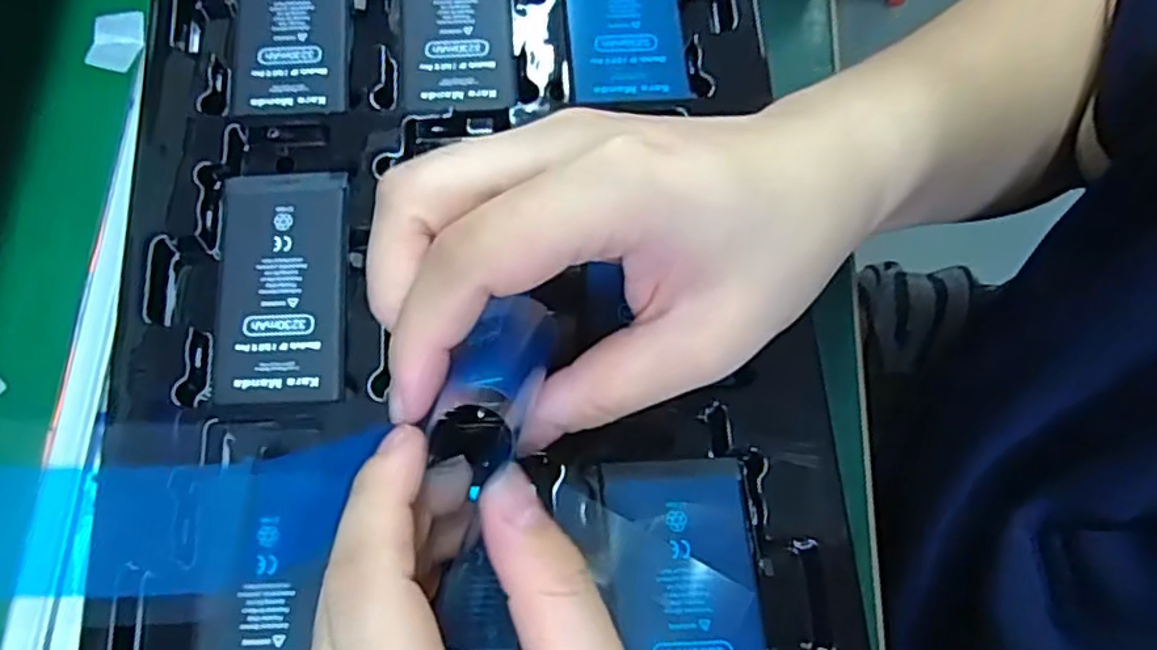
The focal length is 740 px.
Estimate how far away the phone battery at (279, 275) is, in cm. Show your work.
Edge pixels: (281, 175), (277, 403)
Real span ~ 7.8 cm
Span in the image = sqrt((281 - 277)**2 + (403 - 175)**2) = 228 px
Distance from the camera = focal length * real span / span in the image = 740 * 7.8 / 228 = 25.3 cm
